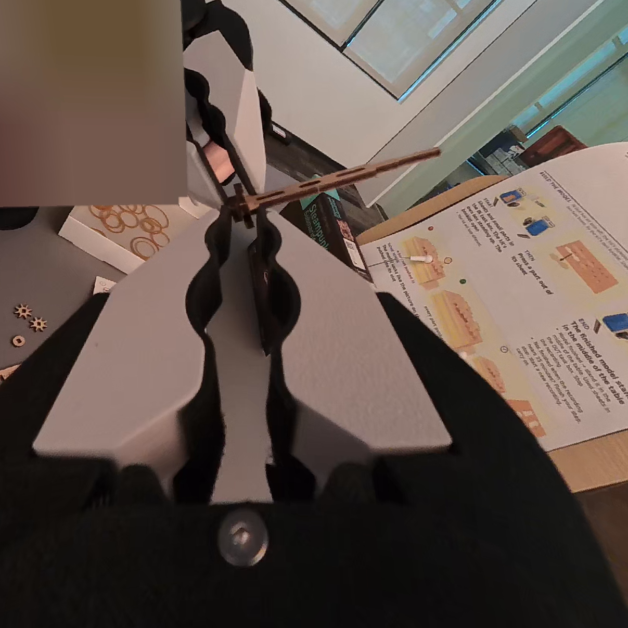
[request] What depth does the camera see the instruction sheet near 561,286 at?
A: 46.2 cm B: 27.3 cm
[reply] A: 46.2 cm
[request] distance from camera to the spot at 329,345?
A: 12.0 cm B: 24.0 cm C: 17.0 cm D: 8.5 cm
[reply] D: 8.5 cm
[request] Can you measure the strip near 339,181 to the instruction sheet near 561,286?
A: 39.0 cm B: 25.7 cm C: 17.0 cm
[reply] A: 39.0 cm
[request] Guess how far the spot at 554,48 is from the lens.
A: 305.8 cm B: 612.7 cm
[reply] A: 305.8 cm
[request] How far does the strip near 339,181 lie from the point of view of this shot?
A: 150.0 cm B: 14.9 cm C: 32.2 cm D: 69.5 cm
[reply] B: 14.9 cm
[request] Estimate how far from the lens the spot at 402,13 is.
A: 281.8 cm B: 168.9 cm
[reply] A: 281.8 cm
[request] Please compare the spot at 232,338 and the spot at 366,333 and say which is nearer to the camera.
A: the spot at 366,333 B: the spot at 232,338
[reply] A: the spot at 366,333
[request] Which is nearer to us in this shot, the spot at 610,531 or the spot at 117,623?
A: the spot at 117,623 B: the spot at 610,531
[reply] A: the spot at 117,623
